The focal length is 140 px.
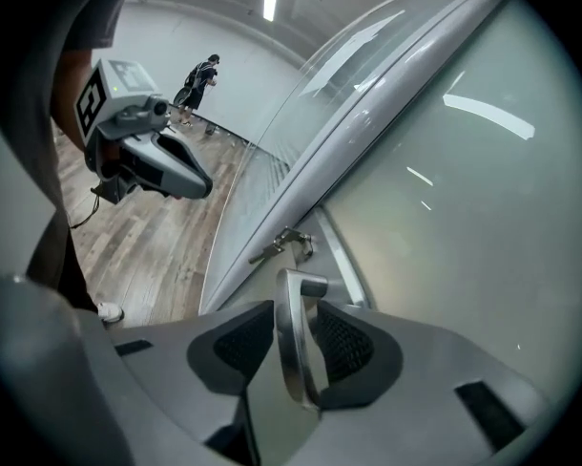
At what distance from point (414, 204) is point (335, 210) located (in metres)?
0.111

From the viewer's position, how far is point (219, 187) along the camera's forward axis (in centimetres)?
176.8

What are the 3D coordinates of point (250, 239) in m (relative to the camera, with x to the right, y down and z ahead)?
(-0.095, 0.015, 0.331)

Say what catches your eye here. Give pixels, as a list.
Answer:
- door handle (291, 353)

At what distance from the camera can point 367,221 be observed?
0.166 metres

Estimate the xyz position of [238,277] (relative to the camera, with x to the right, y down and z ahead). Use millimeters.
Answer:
(-152, 128, 390)

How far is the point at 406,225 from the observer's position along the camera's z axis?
0.125m

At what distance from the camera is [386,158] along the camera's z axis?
0.518ft

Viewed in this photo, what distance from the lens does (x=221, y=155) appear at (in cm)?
235.6

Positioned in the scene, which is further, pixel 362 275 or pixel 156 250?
pixel 156 250

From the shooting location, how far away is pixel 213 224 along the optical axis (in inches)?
52.81

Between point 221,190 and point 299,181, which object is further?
point 221,190

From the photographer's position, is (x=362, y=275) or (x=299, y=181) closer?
(x=362, y=275)

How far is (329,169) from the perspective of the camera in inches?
7.81

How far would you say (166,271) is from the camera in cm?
80.3

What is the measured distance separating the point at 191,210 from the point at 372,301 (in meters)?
1.562

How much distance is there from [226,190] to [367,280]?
6.687 ft

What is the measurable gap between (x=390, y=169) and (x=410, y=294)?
0.479 ft
